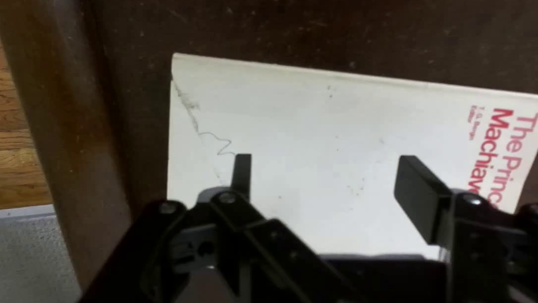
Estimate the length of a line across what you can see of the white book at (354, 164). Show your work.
Physical size ≈ 19.4 cm
Edge pixels: (169, 144), (522, 184)
Size in pixels = √((522 - 169)² + (184 - 144)²) = 355 px
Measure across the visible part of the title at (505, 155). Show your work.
Physical size ≈ 2.4 cm
Edge pixels: (480, 146), (521, 161)
Size in pixels = √((521 - 480)² + (161 - 146)²) = 44 px
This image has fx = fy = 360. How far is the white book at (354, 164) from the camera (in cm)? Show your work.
Depth = focal length × physical size / size in pixels = 360 × 19.4 / 355 = 19.7 cm
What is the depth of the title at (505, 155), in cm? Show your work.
Depth = focal length × physical size / size in pixels = 360 × 2.4 / 44 = 19.6 cm
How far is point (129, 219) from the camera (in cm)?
21.0
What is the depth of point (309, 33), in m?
0.181
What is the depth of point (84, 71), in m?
0.183
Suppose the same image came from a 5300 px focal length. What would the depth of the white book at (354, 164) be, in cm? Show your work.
Depth = focal length × physical size / size in pixels = 5300 × 19.4 / 355 = 289.6 cm
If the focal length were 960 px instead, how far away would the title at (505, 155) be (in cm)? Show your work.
Depth = focal length × physical size / size in pixels = 960 × 2.4 / 44 = 52.4 cm
